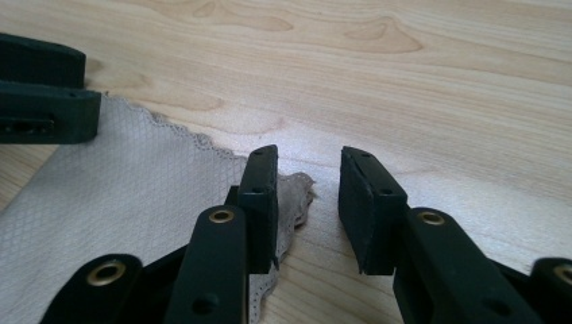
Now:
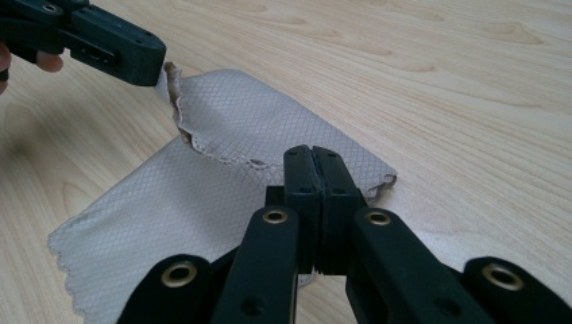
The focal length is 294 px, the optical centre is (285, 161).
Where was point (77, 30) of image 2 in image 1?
moved
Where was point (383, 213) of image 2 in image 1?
on the gripper
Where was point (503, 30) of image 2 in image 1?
[372, 32]
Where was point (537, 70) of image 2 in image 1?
[423, 100]
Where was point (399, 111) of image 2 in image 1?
hidden
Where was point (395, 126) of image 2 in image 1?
hidden
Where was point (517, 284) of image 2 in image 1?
on the gripper
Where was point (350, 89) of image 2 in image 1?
[163, 190]
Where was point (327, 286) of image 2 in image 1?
out of view
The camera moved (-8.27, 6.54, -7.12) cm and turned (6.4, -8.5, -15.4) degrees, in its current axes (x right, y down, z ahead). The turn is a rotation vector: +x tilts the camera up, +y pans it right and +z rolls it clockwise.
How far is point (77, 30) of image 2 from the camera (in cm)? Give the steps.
Same point in image 1: it moved, so can't triangulate
Depth ~ 13.6 cm
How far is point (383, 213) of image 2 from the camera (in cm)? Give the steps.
Same point in image 1: it moves with the camera, so can't triangulate
Depth ~ 7.4 cm
